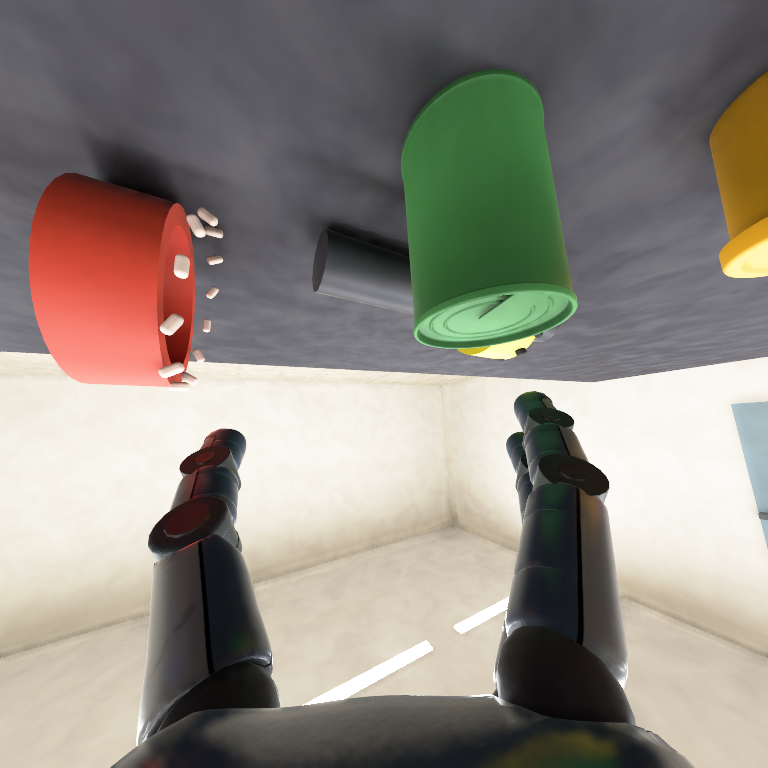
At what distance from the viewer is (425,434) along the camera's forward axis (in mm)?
6375

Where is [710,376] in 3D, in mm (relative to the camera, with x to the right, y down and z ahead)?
(3526, -81, 2922)

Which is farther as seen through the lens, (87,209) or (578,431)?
(578,431)

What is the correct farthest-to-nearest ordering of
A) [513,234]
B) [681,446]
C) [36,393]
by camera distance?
[36,393] → [681,446] → [513,234]

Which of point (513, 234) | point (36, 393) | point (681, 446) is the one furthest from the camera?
point (36, 393)

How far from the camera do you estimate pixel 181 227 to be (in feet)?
0.493

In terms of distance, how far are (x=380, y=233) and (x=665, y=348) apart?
72.0 cm

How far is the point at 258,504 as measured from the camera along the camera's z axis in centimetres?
454.7

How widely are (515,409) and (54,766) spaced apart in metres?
4.252

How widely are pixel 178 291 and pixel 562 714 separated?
247 mm

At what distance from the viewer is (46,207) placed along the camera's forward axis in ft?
0.328

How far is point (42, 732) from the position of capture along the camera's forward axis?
2.265 metres

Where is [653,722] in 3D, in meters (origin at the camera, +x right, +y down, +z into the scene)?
(2.079, 2.612, 2.088)

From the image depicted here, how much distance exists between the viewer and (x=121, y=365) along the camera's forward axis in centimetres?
12.4

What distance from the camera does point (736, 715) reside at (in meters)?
2.103

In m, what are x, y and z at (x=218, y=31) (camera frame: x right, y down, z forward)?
(-0.054, -0.115, 0.089)

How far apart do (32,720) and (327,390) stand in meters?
4.590

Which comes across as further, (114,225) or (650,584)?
(650,584)

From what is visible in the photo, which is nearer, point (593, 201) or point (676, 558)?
point (593, 201)

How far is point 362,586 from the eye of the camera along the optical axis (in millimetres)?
4089

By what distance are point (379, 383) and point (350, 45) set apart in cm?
583.3

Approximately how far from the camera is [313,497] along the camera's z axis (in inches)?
195.88

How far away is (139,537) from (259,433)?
2.029 meters
